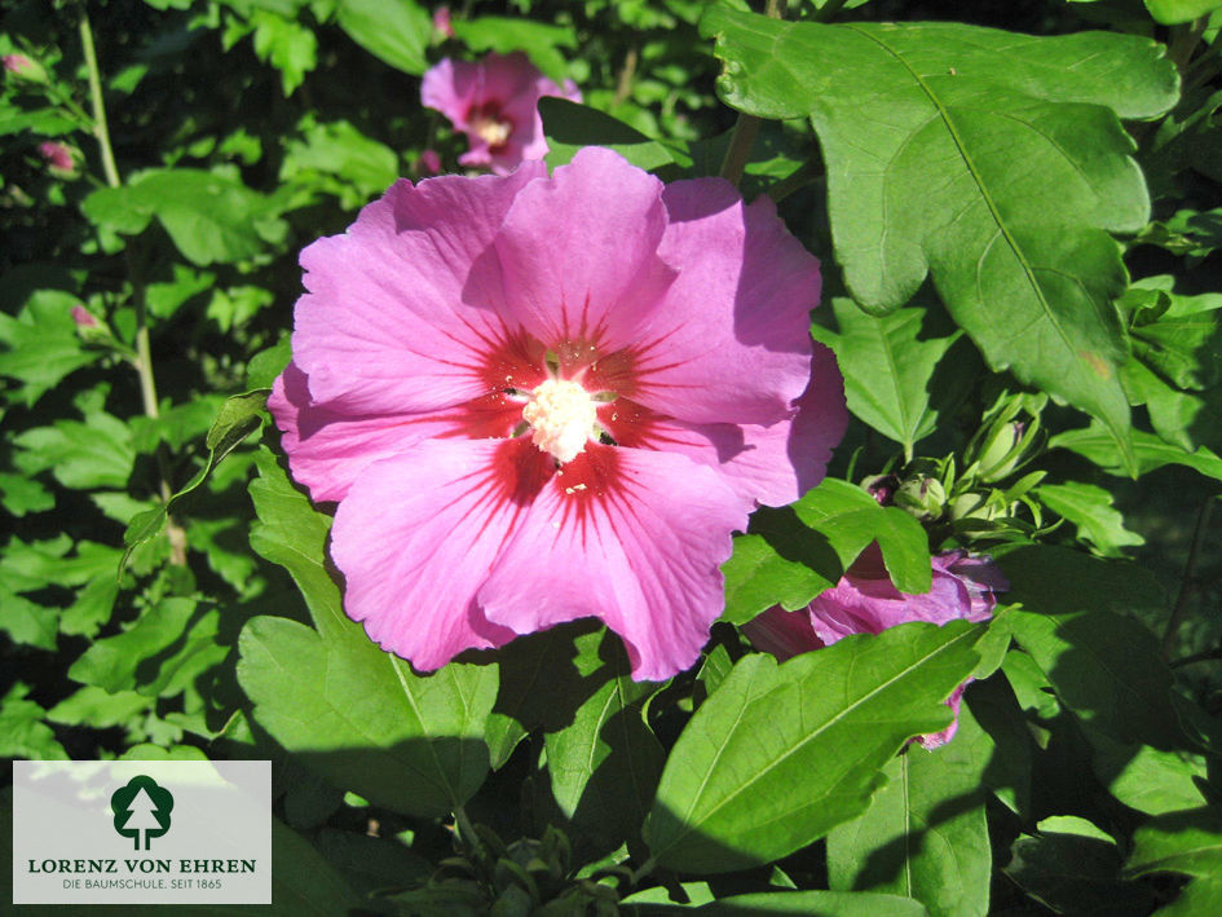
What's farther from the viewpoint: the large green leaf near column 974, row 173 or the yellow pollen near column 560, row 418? The yellow pollen
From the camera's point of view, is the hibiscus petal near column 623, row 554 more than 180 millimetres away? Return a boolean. True
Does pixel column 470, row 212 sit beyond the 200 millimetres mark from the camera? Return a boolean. True
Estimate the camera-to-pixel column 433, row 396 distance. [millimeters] ~262 millimetres
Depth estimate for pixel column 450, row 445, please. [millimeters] ~262 millimetres
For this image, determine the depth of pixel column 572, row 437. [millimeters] ~267 millimetres
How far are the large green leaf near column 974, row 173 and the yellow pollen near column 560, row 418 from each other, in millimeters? ~88 millimetres
